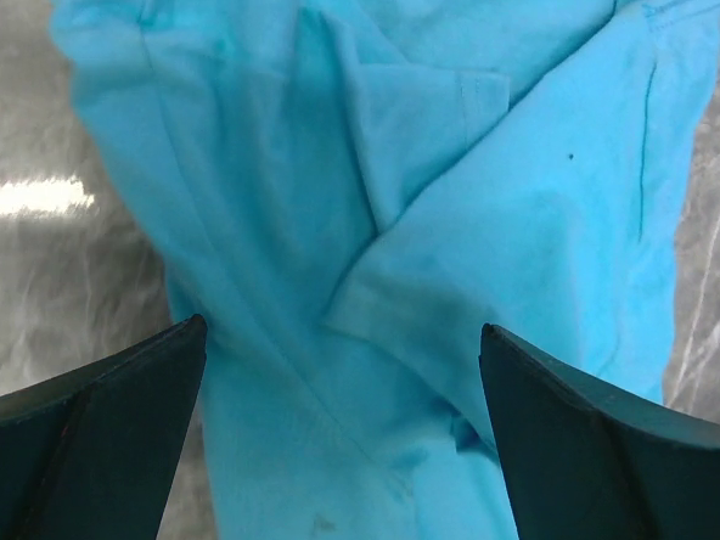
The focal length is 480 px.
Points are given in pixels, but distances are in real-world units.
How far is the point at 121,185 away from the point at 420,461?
0.530 feet

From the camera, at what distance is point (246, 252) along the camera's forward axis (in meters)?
0.159

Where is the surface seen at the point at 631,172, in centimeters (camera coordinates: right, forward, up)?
(13.1, 22.7, 4.7)

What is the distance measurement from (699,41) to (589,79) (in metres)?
0.060

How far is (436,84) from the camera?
179 mm

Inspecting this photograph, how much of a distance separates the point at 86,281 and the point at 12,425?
8.8 cm

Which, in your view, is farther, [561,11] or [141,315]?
[561,11]

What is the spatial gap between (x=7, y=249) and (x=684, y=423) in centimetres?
16.9

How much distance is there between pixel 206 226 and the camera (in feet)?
0.496

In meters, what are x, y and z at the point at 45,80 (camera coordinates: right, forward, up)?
(-0.089, 0.134, 0.054)

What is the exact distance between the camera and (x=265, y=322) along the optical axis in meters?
0.168

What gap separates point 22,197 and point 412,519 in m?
0.196

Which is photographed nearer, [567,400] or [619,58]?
[567,400]

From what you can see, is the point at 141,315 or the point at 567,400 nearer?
the point at 567,400

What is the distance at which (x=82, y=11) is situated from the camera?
12.7cm

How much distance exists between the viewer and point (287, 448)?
0.593 feet

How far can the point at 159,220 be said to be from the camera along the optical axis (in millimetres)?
146

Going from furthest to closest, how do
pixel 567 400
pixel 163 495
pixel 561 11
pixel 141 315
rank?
pixel 561 11 → pixel 141 315 → pixel 163 495 → pixel 567 400

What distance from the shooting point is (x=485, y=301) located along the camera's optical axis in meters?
0.193

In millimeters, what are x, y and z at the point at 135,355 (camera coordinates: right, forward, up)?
(-52, 109, -20)

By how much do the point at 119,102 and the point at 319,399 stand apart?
0.120m

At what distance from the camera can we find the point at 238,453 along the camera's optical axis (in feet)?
0.569

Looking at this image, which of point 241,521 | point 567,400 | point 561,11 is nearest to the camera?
point 567,400
